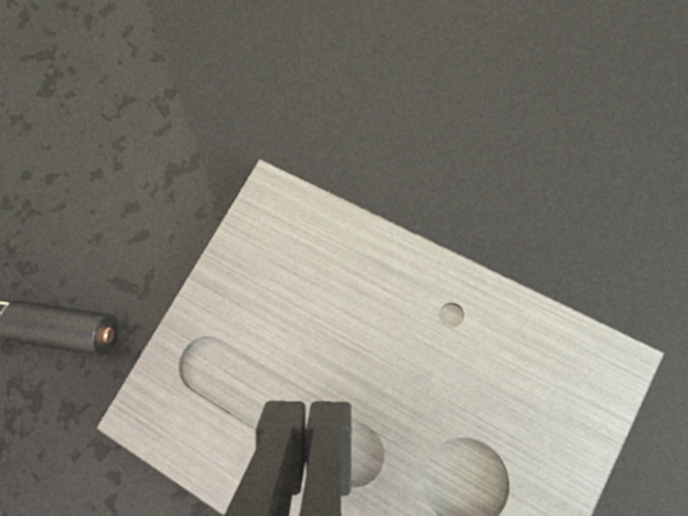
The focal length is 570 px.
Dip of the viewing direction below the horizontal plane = 73°
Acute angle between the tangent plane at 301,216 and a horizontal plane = 0°
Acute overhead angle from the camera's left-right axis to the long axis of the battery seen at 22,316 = 9°
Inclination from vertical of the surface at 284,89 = 90°
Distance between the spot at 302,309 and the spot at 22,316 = 0.09 meters
